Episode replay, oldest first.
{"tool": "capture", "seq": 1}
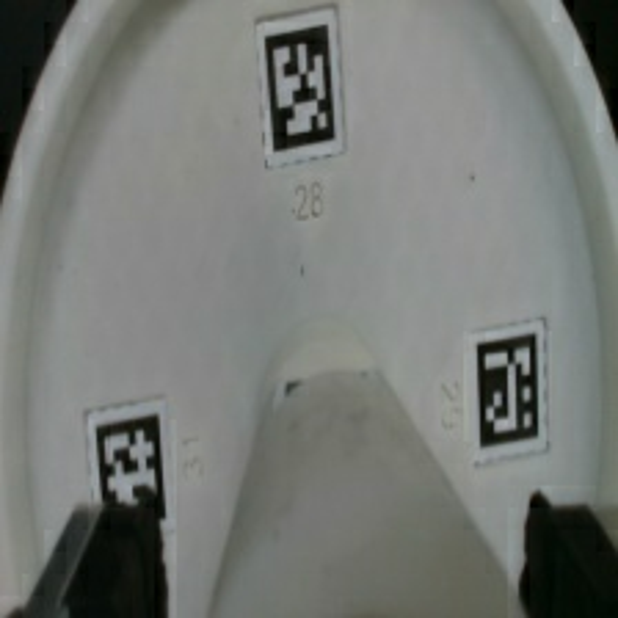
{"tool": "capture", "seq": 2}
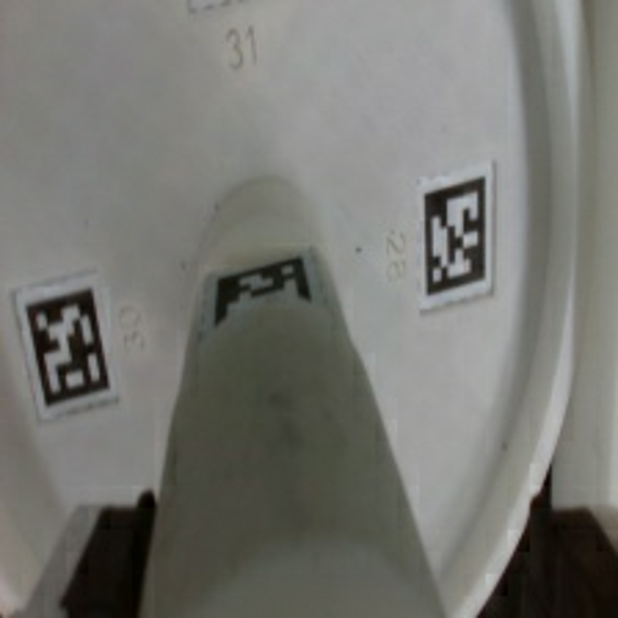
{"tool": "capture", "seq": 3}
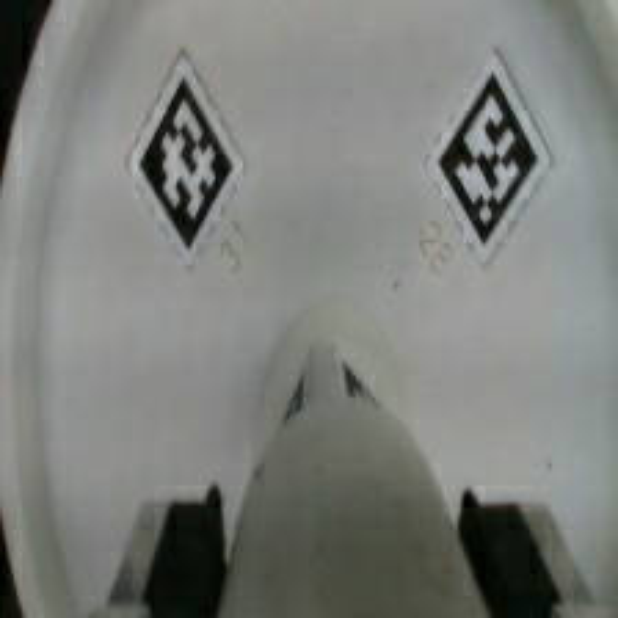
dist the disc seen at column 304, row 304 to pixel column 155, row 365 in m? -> 0.055m
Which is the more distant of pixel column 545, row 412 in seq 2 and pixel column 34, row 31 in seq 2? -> Pixel column 545, row 412 in seq 2
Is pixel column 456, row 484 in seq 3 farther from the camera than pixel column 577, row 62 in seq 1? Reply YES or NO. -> YES
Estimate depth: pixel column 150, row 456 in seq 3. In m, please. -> 0.159m
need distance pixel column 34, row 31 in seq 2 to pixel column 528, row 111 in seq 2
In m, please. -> 0.141m
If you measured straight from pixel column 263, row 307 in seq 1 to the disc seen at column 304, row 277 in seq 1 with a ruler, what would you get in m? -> 0.014m
